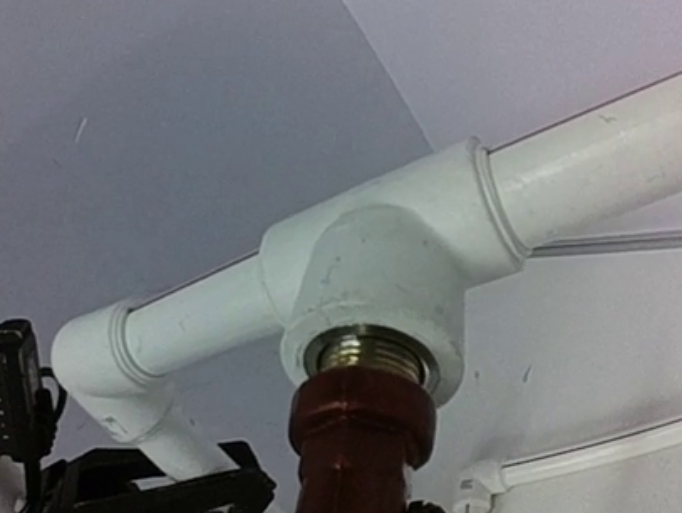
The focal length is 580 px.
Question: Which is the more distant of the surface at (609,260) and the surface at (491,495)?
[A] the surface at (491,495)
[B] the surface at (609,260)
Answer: [B] the surface at (609,260)

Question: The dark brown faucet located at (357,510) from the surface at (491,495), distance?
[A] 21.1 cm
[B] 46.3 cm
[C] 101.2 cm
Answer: [B] 46.3 cm

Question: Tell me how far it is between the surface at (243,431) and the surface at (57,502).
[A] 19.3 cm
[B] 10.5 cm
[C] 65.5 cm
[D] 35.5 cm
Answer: [D] 35.5 cm

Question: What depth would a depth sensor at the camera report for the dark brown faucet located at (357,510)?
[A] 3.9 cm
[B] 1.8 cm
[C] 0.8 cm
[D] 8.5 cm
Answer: [D] 8.5 cm

